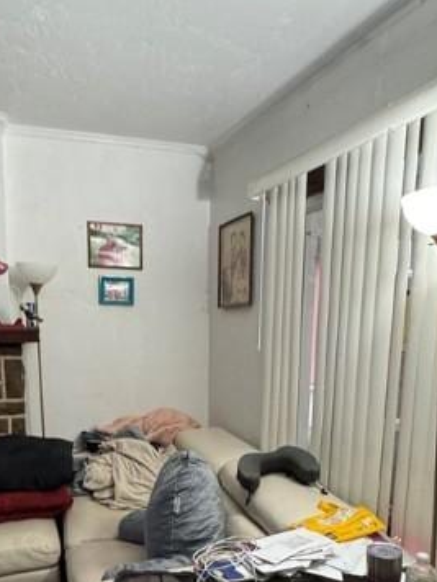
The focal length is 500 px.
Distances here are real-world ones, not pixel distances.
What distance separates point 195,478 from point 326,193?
1.35 metres

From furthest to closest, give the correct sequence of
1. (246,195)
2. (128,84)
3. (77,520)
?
(246,195) > (128,84) > (77,520)

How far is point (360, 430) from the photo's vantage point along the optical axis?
207 centimetres

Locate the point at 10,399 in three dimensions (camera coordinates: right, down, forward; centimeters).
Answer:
(-129, 68, 290)

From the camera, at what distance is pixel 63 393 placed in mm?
3232

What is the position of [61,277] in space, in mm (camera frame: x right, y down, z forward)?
(-1044, -62, 3298)

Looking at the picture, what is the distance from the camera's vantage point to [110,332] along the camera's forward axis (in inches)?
134

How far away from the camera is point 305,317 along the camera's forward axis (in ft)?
8.33

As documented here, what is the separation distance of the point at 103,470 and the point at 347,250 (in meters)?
1.73

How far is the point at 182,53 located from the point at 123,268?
56.1 inches

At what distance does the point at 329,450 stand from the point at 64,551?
1.36m

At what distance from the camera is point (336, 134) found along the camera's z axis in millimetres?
2381

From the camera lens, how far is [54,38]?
2.29 metres

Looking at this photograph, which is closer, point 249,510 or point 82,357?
point 249,510

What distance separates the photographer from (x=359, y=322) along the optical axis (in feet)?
7.01

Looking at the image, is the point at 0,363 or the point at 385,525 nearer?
the point at 385,525

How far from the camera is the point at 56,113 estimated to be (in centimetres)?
308

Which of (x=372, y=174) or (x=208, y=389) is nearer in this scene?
(x=372, y=174)

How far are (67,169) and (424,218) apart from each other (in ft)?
8.01

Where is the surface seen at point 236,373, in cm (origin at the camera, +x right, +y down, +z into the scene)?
(11, 57, 327)

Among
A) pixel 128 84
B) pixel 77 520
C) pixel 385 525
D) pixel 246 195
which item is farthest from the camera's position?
pixel 246 195

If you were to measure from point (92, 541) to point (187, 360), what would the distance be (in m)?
1.69

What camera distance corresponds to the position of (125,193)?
3518 millimetres
